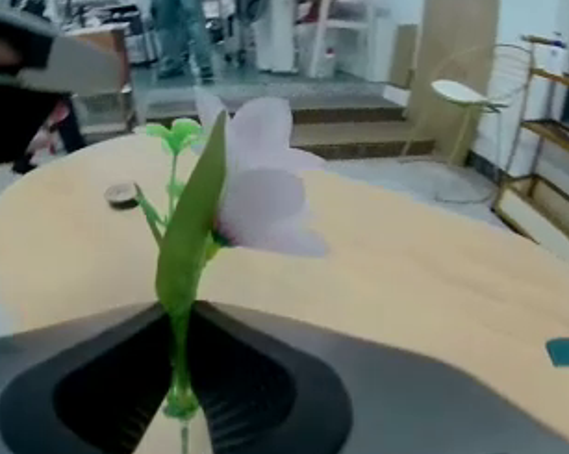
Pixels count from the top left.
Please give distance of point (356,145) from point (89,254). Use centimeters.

154.5 cm

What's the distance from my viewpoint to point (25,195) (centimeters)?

34.0 cm

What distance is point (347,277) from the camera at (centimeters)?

33.0 cm

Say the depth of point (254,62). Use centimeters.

265.8 cm

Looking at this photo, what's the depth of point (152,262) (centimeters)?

30.4 cm

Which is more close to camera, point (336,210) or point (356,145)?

point (336,210)

